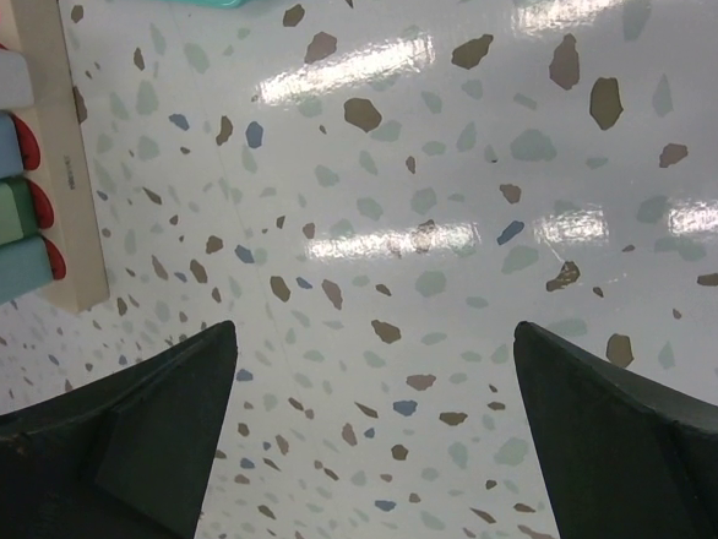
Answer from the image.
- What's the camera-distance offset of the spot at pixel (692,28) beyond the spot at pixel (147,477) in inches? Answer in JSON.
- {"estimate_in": 3.0}
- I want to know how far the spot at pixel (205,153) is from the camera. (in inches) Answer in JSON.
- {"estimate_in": 11.9}
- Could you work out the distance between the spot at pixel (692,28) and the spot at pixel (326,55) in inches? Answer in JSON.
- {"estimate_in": 6.2}
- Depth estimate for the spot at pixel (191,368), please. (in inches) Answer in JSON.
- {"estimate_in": 4.5}
